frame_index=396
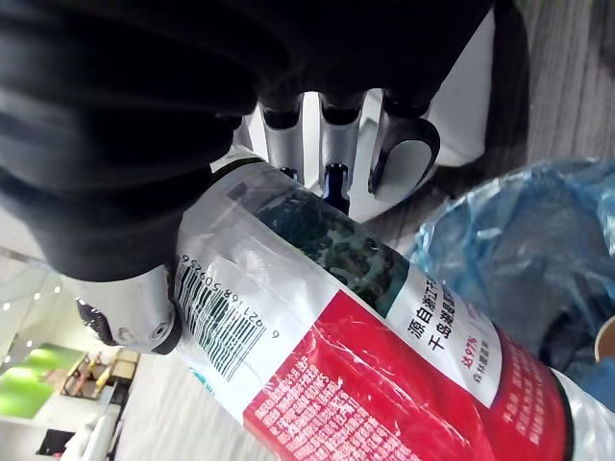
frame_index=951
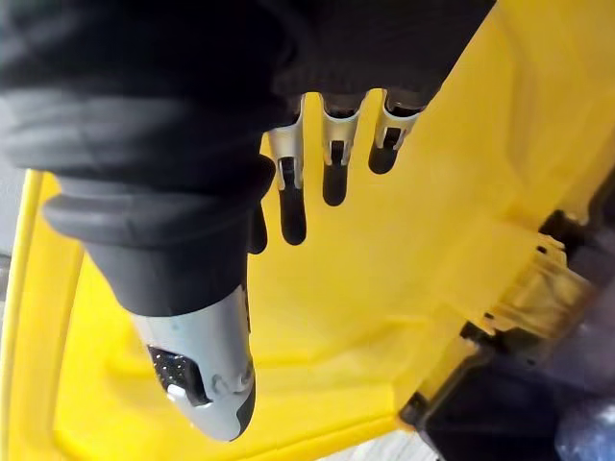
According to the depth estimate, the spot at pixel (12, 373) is 12.4 cm from the camera.
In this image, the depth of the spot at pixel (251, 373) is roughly 8.4 cm.
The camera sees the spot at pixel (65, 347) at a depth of 14.8 cm.
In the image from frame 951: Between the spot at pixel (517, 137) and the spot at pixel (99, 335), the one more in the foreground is the spot at pixel (99, 335).
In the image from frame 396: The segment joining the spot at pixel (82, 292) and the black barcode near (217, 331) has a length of 3.0 cm.
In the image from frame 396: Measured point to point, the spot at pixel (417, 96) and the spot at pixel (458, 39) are 2.2 cm apart.
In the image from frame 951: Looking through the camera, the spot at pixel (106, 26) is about 3.5 cm away.
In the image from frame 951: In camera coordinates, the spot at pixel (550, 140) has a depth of 21.9 cm.
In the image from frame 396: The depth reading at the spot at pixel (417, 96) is 8.2 cm.
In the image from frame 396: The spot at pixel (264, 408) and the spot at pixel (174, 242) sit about 4.4 cm from each other.
